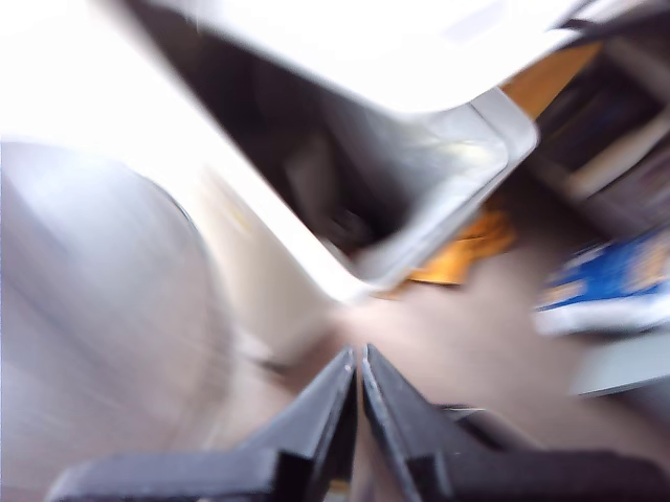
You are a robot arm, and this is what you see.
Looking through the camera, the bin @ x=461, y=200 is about 36.8 cm away.
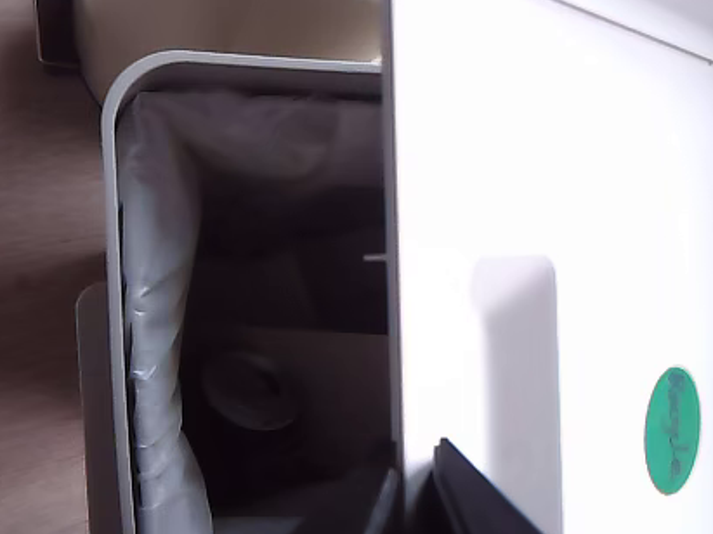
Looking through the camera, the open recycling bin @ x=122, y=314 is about 25.6 cm away.
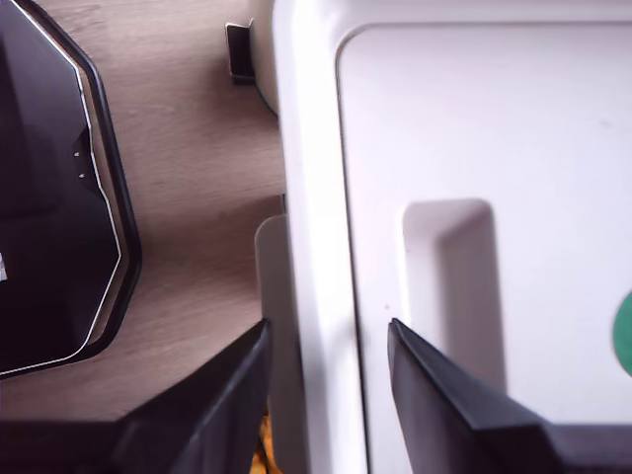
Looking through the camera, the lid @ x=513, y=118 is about 15.1 cm away.
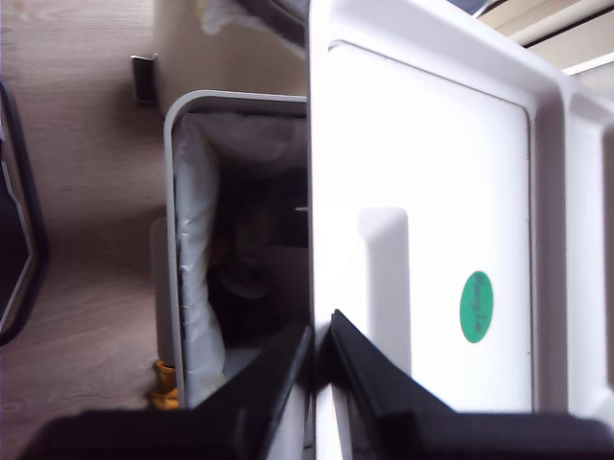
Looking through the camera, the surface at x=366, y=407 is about 7.9 cm away.
